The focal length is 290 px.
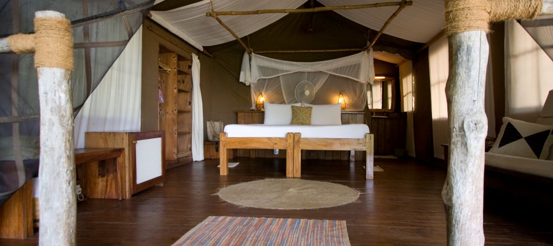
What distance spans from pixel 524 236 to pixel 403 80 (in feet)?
16.6

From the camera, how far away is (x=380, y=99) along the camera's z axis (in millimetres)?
6613

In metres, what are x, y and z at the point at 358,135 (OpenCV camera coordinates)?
(0.95, 0.15, 3.42)

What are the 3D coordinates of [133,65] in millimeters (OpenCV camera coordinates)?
(-1612, -648, 3312)

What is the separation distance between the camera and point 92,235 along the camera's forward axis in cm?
160

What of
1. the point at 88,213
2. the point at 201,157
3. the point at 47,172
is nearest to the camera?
the point at 47,172

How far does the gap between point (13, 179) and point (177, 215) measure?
2.98 ft

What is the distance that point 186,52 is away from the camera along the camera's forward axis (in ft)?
15.4

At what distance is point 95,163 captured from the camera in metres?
2.39

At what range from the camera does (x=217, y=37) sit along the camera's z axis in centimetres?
478

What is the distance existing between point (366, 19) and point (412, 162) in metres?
2.45

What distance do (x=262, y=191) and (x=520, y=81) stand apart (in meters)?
2.77

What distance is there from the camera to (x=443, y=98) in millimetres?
4344

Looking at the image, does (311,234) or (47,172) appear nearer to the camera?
(47,172)

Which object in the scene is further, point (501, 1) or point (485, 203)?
point (485, 203)

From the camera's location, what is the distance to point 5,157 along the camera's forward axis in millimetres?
1295

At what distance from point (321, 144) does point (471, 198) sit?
7.86 feet

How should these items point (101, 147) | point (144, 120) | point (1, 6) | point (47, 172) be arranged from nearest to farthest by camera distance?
point (47, 172), point (1, 6), point (101, 147), point (144, 120)

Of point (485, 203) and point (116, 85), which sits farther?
point (116, 85)

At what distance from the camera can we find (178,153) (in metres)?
4.57

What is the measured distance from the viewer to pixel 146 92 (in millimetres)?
3686

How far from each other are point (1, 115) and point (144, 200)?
127cm

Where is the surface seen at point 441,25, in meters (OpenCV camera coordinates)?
(2.22, -1.31, 3.96)
